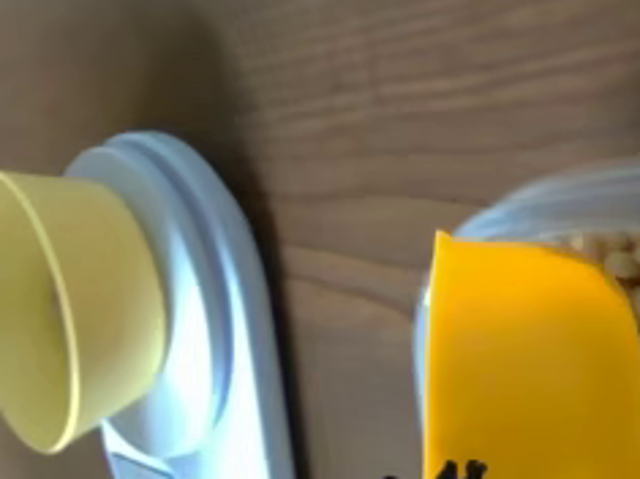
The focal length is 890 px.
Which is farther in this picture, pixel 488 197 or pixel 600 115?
pixel 488 197

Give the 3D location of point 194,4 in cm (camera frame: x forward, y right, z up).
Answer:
(38.5, -5.2, 10.1)

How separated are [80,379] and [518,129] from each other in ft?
0.617

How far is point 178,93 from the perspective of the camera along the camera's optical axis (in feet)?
1.339

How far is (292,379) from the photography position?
0.373m

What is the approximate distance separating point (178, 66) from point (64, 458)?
12.35 inches

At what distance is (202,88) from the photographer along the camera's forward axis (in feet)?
1.282

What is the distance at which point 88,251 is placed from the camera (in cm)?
34.5

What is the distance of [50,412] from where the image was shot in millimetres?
396

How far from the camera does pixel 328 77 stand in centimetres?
32.3

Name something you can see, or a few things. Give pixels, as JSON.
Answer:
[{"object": "pale yellow bowl", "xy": [55, 303]}]

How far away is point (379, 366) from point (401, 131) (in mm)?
89

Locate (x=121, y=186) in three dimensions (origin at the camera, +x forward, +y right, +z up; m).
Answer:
(0.380, -0.082, 0.022)

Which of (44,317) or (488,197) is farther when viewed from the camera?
(44,317)

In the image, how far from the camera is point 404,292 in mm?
311

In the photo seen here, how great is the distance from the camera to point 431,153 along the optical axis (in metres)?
0.290

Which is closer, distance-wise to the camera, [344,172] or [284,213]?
[344,172]

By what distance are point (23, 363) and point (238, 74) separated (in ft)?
0.550
